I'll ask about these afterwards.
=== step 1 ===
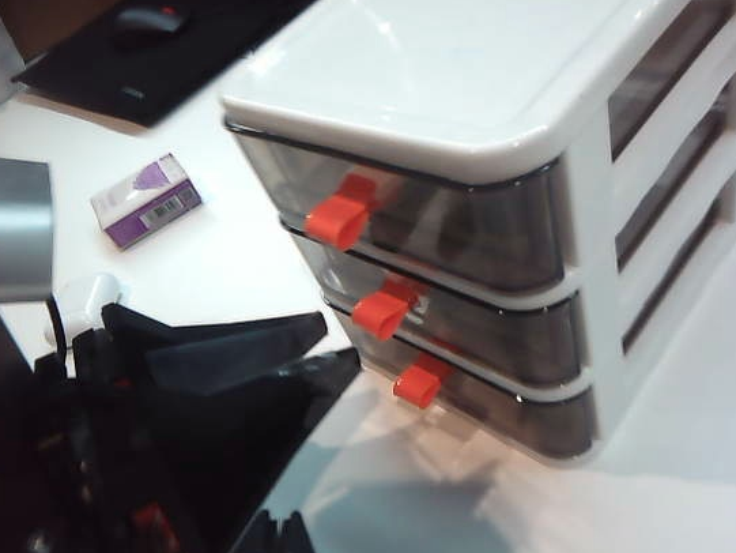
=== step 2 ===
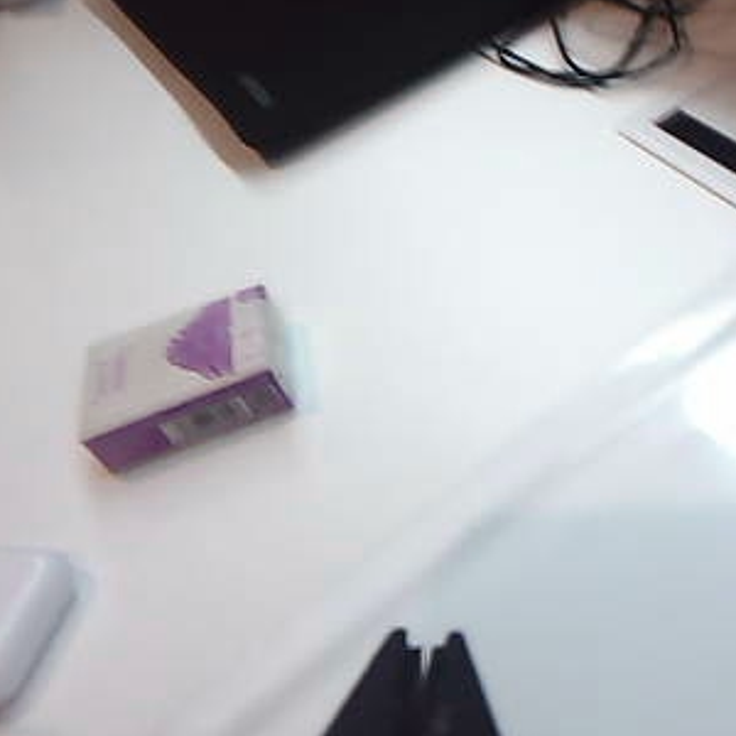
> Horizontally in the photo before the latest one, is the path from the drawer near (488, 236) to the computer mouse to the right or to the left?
left
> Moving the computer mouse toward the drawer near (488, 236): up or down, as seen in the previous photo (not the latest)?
down
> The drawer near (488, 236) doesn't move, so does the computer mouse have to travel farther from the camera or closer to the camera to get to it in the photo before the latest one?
closer
